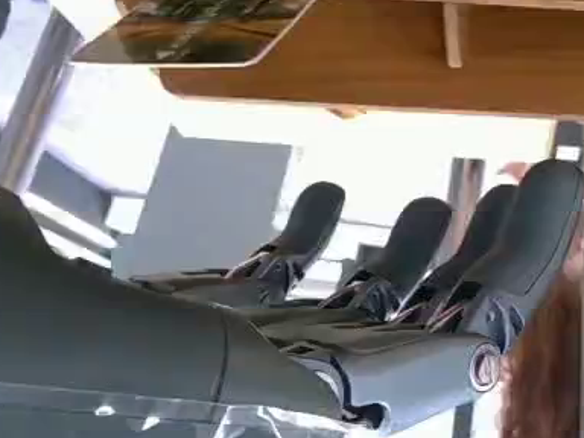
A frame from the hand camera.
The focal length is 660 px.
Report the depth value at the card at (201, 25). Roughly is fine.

Somewhere near 18 centimetres.

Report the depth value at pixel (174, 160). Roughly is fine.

Somewhere near 112 centimetres.

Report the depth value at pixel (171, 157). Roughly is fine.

Somewhere near 113 centimetres.

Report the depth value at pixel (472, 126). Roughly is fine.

Somewhere near 51 centimetres.

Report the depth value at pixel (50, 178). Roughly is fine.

Somewhere near 359 centimetres.

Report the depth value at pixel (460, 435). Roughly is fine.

Somewhere near 336 centimetres.

